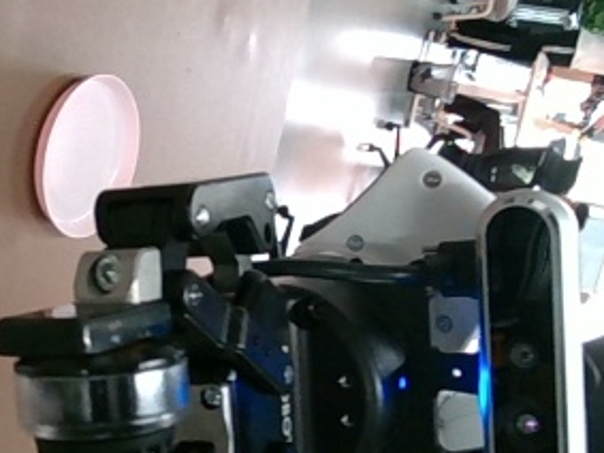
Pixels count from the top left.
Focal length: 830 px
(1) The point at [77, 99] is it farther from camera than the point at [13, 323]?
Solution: yes
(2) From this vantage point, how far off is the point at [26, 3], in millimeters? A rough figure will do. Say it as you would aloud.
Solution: seven hundred twenty-six millimetres
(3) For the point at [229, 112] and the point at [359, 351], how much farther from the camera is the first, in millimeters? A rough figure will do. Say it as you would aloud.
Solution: nine hundred seventy-four millimetres
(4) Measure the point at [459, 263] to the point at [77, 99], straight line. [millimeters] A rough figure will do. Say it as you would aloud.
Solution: six hundred thirty-three millimetres
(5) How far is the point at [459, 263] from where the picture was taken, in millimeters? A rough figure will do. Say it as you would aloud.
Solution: two hundred seventy-six millimetres
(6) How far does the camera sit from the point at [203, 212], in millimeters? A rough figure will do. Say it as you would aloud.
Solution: two hundred nine millimetres
